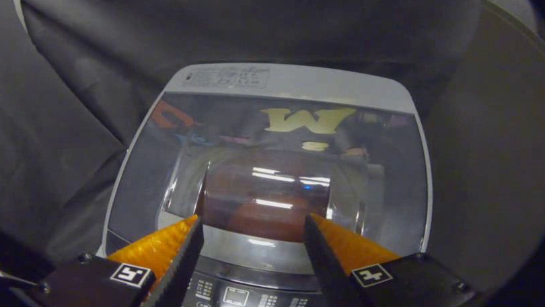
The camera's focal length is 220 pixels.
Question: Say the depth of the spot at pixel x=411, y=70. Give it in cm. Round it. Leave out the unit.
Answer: 28

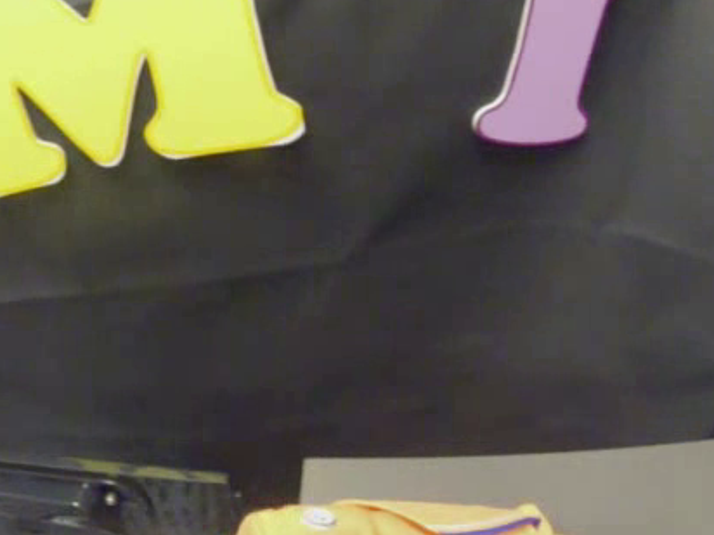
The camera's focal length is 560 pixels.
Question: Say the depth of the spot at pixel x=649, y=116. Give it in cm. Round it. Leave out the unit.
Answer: 54

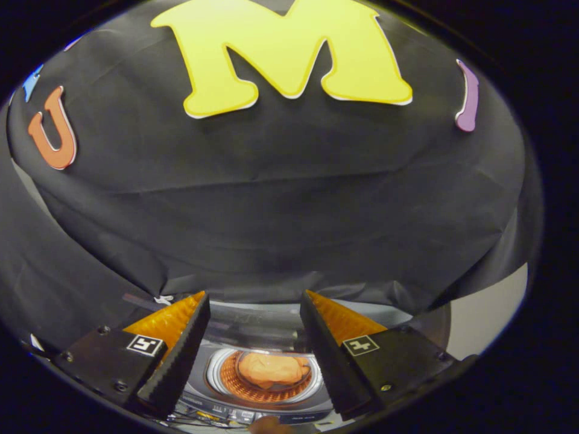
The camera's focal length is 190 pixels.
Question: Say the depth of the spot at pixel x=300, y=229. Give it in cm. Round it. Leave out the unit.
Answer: 50

